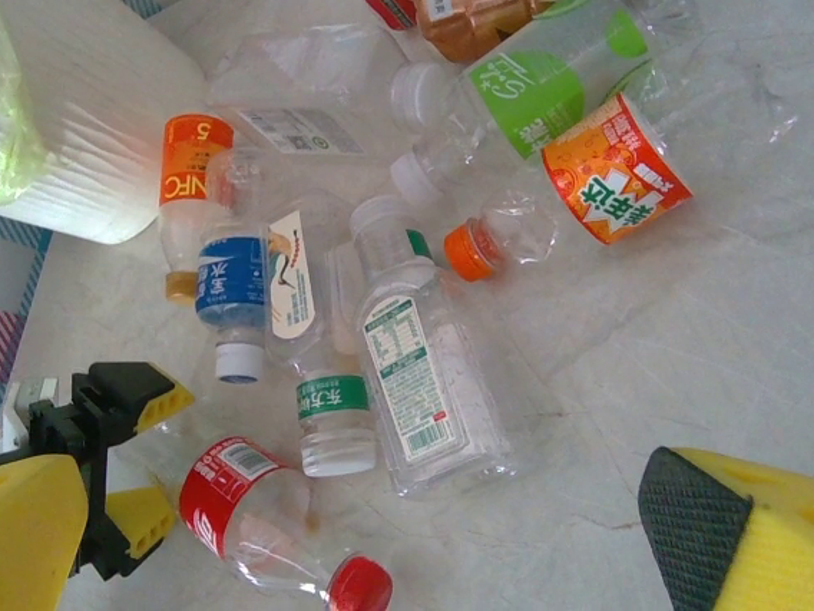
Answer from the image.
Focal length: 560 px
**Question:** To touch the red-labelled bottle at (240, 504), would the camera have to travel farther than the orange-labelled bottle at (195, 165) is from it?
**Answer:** no

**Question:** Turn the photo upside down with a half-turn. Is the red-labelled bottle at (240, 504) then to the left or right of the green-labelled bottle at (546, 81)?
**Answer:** right

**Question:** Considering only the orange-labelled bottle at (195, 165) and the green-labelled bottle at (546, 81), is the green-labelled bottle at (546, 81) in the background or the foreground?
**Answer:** the foreground

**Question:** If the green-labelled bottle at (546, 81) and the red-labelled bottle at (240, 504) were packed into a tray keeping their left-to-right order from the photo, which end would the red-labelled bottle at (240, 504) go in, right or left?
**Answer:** left

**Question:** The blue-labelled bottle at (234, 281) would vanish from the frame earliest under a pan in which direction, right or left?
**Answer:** right

